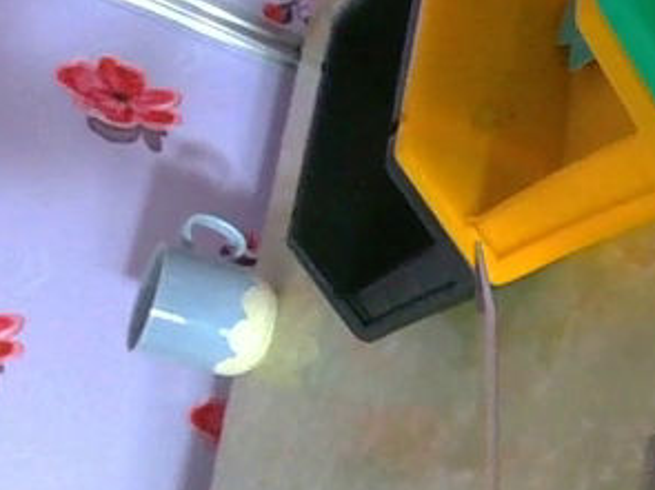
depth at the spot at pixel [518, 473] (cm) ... 34
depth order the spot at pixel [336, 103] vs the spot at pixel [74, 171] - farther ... spot at pixel [74, 171]
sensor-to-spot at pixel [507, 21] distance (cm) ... 38
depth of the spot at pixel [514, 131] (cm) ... 37
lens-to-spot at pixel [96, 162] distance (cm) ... 88
